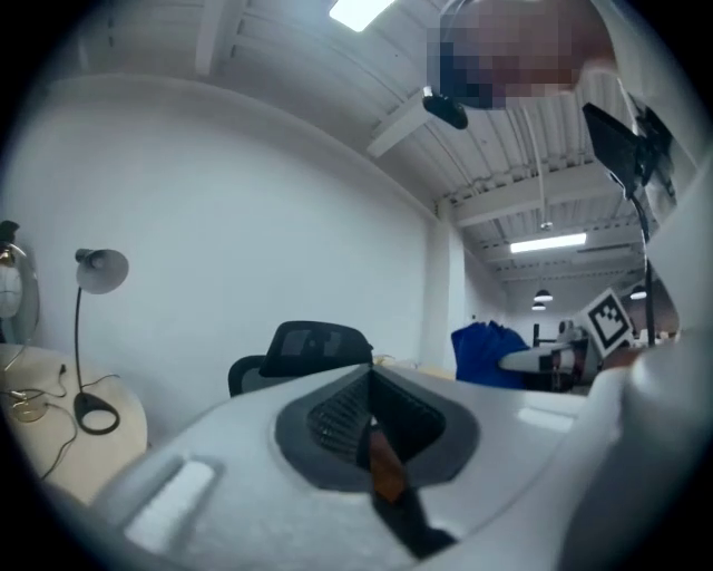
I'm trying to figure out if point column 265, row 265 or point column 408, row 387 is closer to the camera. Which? Point column 408, row 387, it seems.
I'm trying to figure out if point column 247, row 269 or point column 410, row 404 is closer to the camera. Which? Point column 410, row 404, it seems.
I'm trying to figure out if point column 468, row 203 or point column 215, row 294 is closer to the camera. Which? Point column 215, row 294, it seems.
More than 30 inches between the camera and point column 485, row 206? Yes
